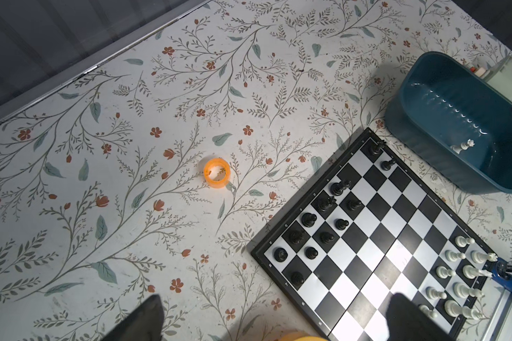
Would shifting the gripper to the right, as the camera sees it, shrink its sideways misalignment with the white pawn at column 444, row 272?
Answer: yes
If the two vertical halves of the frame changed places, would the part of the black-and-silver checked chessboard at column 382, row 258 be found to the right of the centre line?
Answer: no
